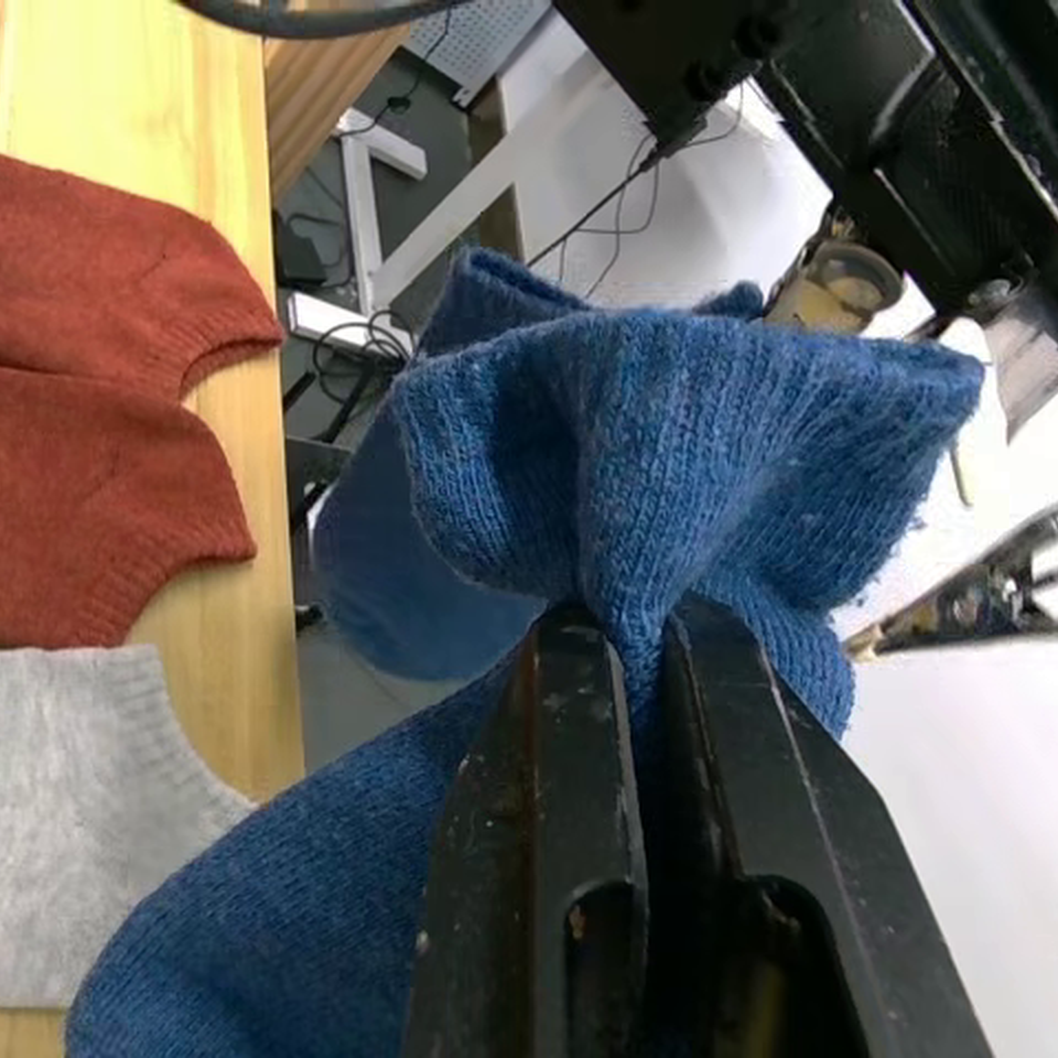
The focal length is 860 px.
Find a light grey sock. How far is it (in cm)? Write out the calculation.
Location: (29, 787)
Opposite edges: (44, 1006), (49, 654)
Size in the image = sqrt((49 - 44)^2 + (1006 - 654)^2) = 352 px
Real size ≈ 9.1 cm
Distance from the camera = focal length * real size / size in the image = 860 * 9.1 / 352 = 22.2 cm
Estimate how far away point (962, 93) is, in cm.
10.6
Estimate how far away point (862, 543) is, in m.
0.102
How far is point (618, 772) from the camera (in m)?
0.066
